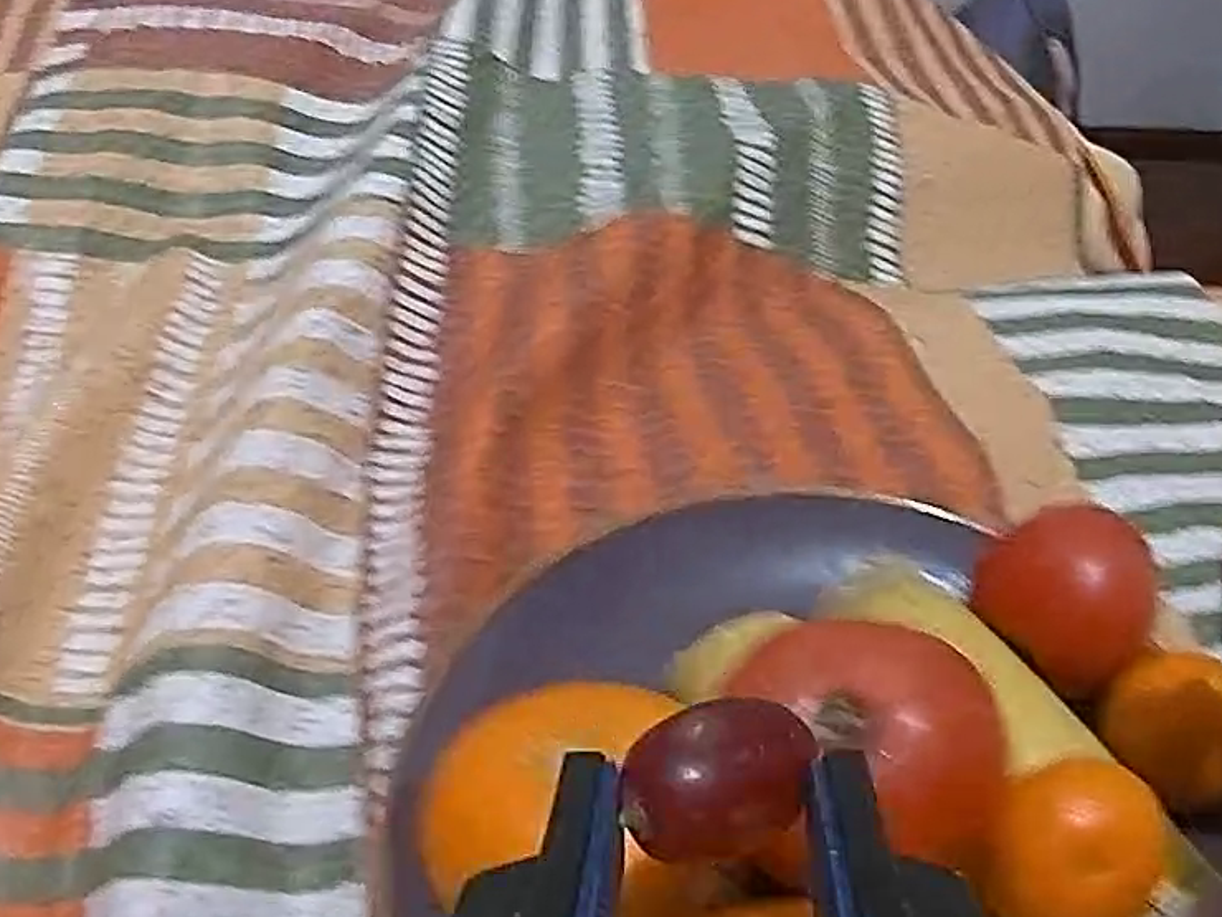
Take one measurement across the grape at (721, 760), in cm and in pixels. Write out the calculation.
Actual size ~ 2.1 cm
Opposite edges: (721, 699), (721, 869)
Size in the image = 869 - 699 = 170 px
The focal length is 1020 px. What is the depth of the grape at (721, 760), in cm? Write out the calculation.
Distance from the camera = focal length * actual size / size in the image = 1020 * 2.1 / 170 = 12.6 cm
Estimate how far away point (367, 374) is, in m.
0.290
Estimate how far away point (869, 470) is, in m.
0.302
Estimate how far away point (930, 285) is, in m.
0.430
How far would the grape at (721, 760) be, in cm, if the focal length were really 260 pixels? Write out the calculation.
Distance from the camera = focal length * actual size / size in the image = 260 * 2.1 / 170 = 3.2 cm
